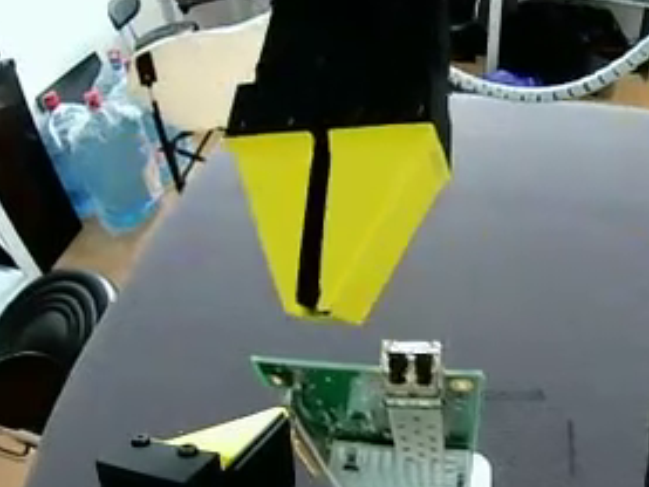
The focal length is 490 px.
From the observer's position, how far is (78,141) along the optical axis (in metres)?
1.56

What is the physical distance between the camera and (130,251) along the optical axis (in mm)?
1693

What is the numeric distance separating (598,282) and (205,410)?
285 mm

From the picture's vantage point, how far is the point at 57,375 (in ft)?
2.04

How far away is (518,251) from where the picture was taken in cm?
34.8

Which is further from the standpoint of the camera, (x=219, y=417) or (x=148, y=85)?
(x=148, y=85)

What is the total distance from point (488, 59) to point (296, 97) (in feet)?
7.46

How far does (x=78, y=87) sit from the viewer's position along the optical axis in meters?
2.02

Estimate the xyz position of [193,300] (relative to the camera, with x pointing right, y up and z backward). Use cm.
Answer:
(-10.2, -4.3, -36.9)

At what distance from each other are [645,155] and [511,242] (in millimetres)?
200

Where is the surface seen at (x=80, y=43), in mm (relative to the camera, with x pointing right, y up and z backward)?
(-1232, 907, -2026)

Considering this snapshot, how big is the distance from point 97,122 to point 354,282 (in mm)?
1696

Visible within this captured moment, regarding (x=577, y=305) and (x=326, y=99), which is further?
(x=577, y=305)

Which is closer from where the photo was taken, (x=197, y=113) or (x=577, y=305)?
(x=577, y=305)

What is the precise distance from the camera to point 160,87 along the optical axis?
1282mm

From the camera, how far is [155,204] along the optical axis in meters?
1.78

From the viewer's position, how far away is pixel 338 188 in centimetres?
9.6
